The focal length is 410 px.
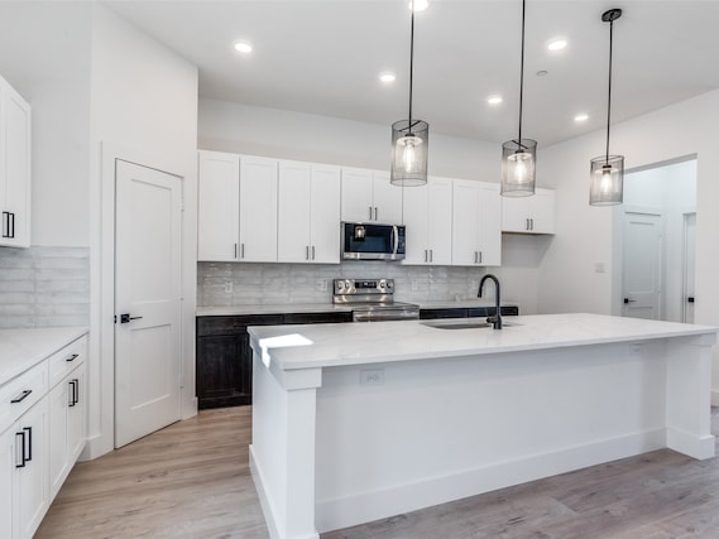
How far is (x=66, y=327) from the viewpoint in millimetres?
2671

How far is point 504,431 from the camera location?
2.42 m

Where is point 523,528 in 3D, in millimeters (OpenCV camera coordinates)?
(806, 1269, 2034)

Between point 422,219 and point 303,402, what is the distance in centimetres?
356

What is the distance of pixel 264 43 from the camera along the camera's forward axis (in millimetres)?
3260

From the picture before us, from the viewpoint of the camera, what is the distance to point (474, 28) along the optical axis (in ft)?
9.92

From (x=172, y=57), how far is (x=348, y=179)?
77.7 inches

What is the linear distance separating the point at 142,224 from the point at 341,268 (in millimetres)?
2286

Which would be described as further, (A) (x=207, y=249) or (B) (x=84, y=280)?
(A) (x=207, y=249)

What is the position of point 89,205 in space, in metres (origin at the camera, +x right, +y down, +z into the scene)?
(-1.80, -0.43, 2.73)

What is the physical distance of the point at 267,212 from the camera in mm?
4196

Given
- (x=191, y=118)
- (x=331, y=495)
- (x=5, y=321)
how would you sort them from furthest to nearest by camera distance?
(x=191, y=118) > (x=5, y=321) > (x=331, y=495)

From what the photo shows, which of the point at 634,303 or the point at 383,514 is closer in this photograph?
the point at 383,514

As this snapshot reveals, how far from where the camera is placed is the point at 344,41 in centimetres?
322

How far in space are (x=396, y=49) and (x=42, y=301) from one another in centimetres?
315

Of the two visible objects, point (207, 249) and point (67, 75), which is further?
point (207, 249)

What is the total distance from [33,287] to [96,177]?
81 cm

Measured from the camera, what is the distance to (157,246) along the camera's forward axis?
3.23m

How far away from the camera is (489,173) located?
19.0 ft

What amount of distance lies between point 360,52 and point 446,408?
2.81m

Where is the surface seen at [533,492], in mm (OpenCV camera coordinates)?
(993, 1272, 2361)

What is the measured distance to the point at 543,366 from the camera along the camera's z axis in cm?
253

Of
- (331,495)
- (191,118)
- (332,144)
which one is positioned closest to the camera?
(331,495)
